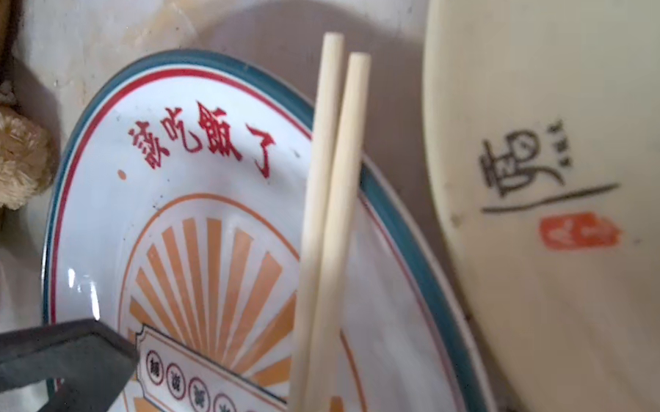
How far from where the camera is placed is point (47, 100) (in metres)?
0.24

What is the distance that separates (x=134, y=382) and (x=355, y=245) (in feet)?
0.41

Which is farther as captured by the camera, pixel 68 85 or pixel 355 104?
pixel 68 85

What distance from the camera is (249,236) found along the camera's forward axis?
135 mm

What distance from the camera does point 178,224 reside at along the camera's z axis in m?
0.15

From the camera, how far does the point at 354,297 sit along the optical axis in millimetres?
108

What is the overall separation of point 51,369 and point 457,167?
9.8 centimetres

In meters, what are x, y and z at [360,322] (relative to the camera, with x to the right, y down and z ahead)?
(0.006, 0.024, 0.108)

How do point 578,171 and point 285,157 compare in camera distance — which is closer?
point 578,171

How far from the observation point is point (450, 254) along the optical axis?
0.289ft

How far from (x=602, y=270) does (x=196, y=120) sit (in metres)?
0.10

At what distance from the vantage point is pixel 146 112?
0.474 feet

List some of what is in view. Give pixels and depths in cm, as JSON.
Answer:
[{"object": "sunburst plate", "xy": [93, 237], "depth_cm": 18.0}]

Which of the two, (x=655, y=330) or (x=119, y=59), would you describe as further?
(x=119, y=59)

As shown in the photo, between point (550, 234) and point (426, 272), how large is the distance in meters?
0.02

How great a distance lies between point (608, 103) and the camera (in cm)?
8.6

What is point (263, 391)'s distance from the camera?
13.5 cm

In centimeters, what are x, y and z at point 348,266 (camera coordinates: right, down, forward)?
(0.3, 1.3, 10.8)
